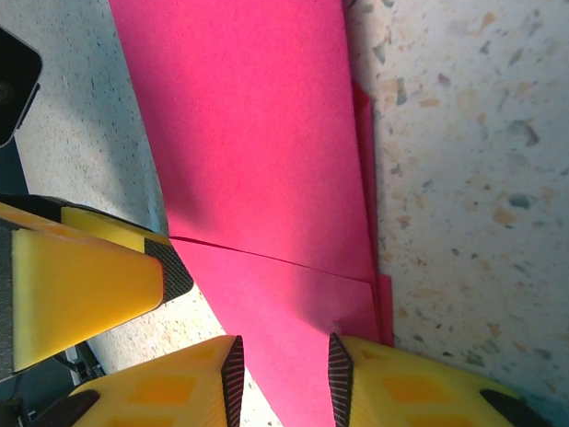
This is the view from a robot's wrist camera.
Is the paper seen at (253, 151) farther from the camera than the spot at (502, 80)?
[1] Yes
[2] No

[1] Yes

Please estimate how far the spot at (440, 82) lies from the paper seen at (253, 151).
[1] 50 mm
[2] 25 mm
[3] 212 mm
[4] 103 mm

[1] 50 mm

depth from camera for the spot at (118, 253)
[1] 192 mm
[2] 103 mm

[2] 103 mm

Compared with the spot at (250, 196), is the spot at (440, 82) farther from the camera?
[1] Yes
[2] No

[2] No

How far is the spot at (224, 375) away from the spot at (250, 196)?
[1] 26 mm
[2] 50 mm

[2] 50 mm

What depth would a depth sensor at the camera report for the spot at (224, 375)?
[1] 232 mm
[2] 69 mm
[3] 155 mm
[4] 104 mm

[2] 69 mm

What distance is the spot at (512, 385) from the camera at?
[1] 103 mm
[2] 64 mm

[2] 64 mm

